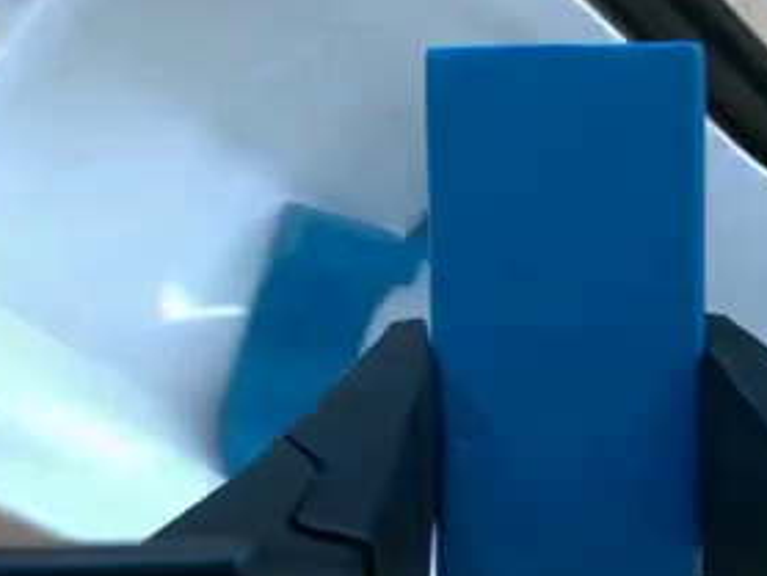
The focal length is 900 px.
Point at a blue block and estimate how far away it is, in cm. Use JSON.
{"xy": [564, 122], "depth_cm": 9.5}
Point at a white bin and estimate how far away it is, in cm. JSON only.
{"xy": [158, 81], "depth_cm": 21.7}
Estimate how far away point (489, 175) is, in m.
0.096
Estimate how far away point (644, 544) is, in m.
0.094
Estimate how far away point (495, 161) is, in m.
0.096
